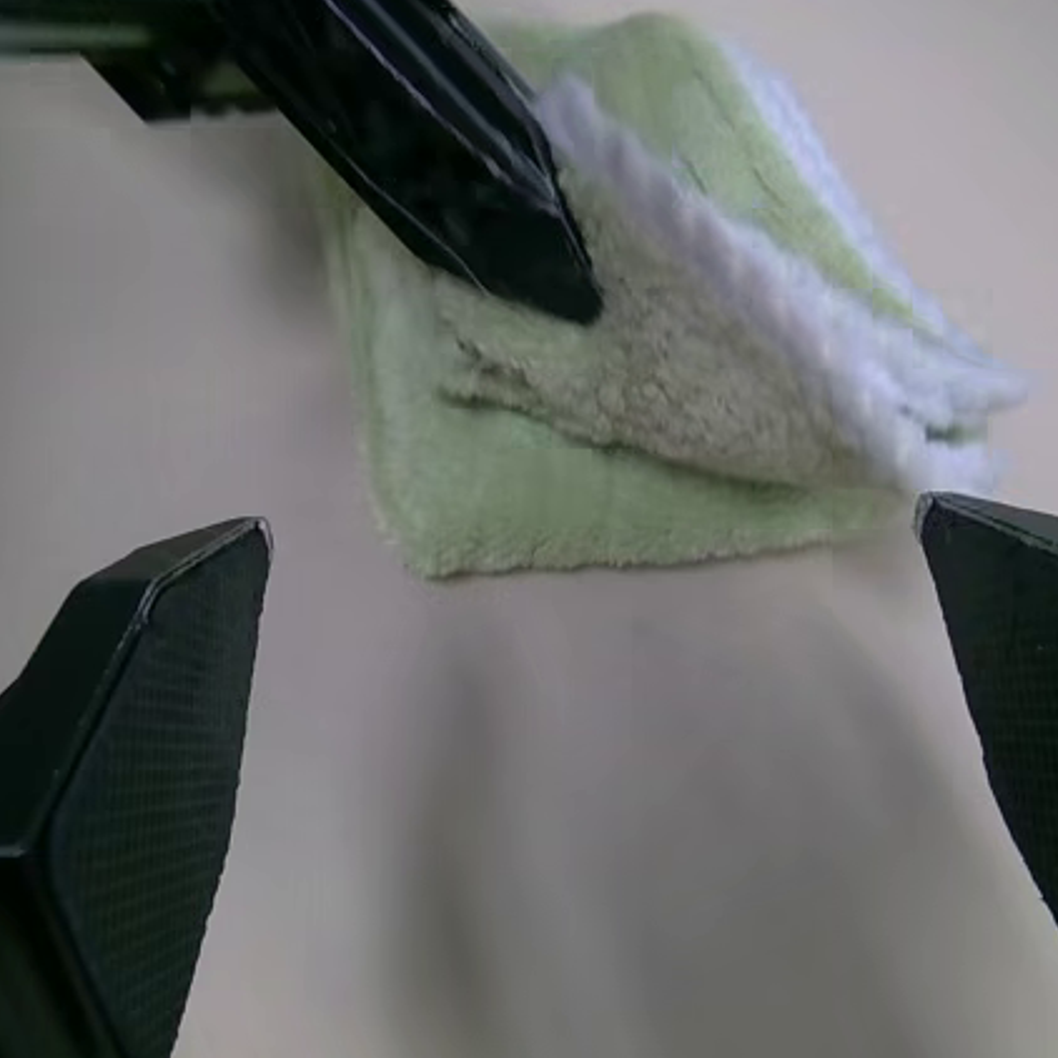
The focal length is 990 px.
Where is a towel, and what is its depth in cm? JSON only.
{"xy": [765, 389], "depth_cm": 15.3}
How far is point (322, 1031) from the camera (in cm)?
13.5
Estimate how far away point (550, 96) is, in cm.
15.4
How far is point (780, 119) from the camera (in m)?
0.15
